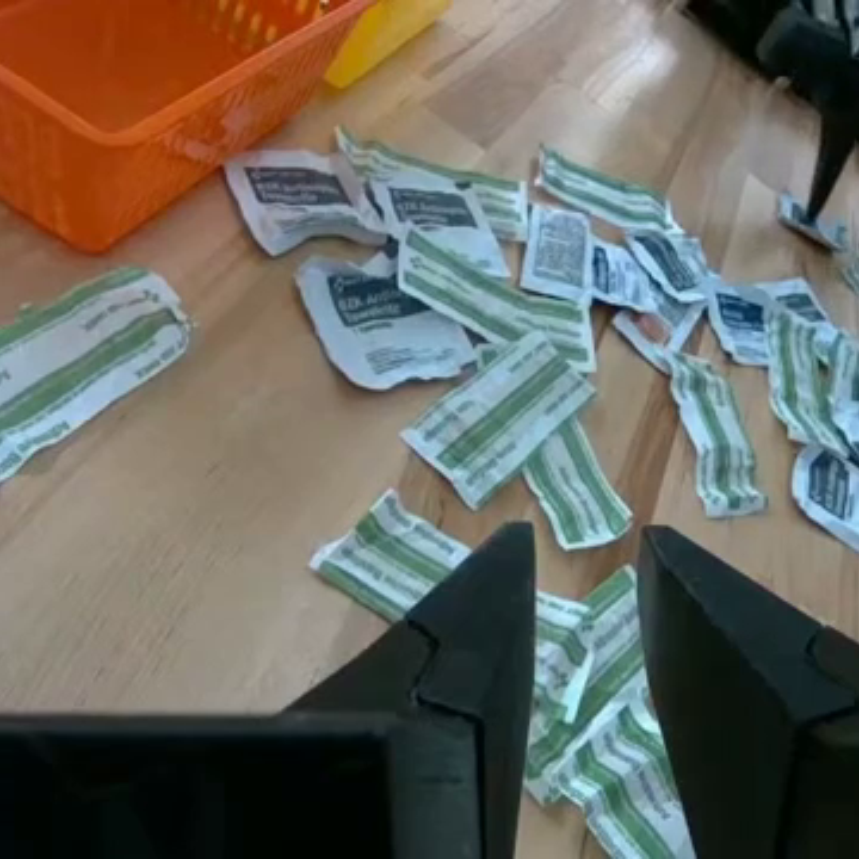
- Without touching the camera, which way should the orange basket at <120, 63> be moved sideways so that it's centred horizontally in the frame? Answer in JSON.
- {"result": "right"}
- With a forward move of 50 centimeters, do the fingertips end up beyond where they'd be level with the orange basket at <120, 63>? Answer in JSON.
- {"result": true}
- Retreating from the orange basket at <120, 63>: gripper down or up in the image? Answer in JSON.
- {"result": "down"}
